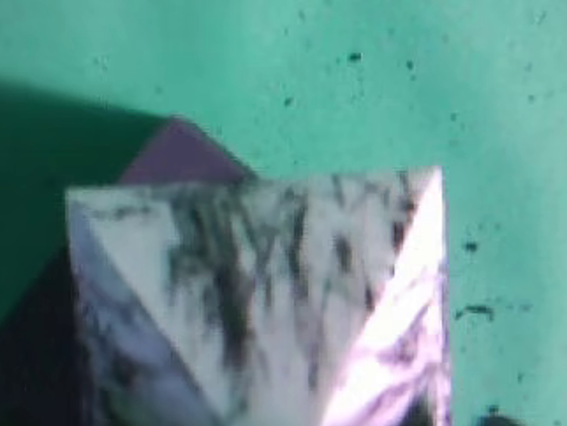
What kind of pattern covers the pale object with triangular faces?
It has dark, uneven streaks on a whitish background, like marble.
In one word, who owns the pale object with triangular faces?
Unknown
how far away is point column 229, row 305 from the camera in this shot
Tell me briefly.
Point column 229, row 305 is at a depth of 0.122m.
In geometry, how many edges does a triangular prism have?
Nine edges
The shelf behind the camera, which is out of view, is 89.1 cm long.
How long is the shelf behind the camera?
The shelf is 89.1 cm long.
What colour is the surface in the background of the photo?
Teal green
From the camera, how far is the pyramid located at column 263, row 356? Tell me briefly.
The pyramid located at column 263, row 356 lies at roughly 0.121m from the camera.
